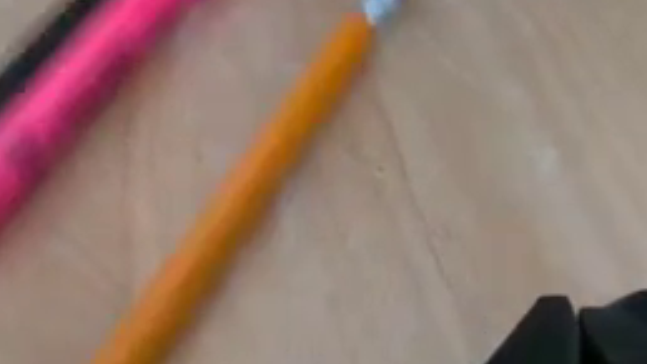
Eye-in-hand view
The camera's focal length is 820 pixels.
deeper of the surface at column 379, row 204 and the surface at column 447, row 53: the surface at column 447, row 53
depth to the surface at column 575, row 84: 5.8 inches
the surface at column 31, row 272 z-depth: 5.5 inches
the surface at column 194, row 126 distance to camera: 6.1 inches
the surface at column 415, row 161 / the surface at column 194, row 126 distance: 1.6 inches
measured depth of the surface at column 259, row 264: 5.2 inches
